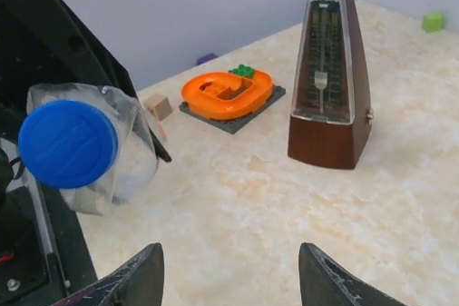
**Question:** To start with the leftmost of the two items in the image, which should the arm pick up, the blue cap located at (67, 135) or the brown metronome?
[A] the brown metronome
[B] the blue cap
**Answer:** B

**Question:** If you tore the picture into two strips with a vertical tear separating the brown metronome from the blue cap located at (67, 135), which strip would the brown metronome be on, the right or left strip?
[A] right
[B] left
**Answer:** A

